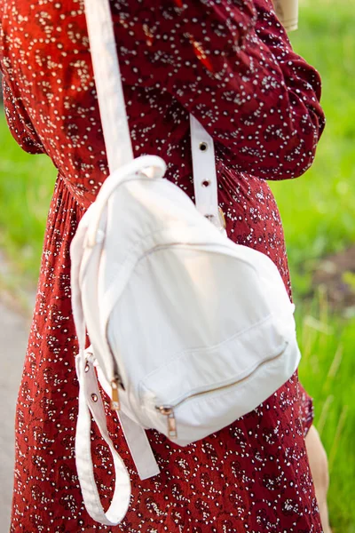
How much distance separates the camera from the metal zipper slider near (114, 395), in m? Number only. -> 1.265
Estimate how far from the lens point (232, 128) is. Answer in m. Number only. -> 1.279
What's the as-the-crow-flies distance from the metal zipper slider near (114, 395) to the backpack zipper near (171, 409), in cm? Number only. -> 6.8
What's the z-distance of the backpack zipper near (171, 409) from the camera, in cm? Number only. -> 125.9
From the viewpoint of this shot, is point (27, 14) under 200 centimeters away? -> yes
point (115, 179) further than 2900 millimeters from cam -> no
